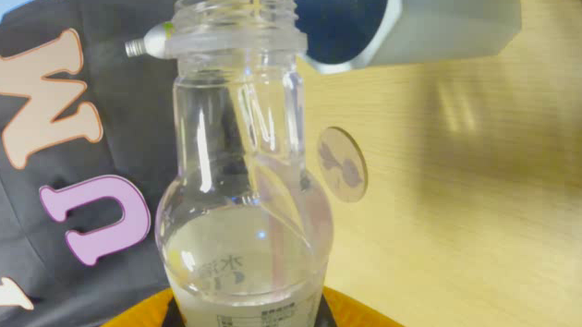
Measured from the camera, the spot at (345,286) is 0.379 meters away.
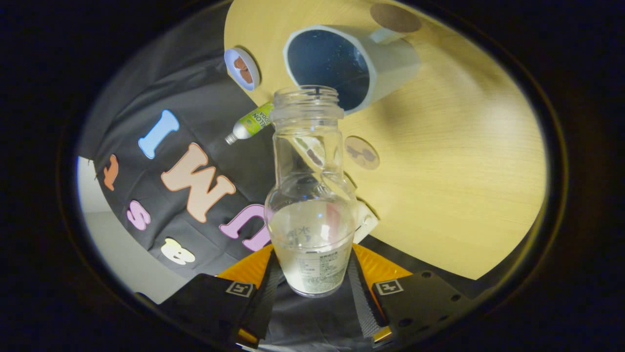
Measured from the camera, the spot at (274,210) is 0.093 meters away.
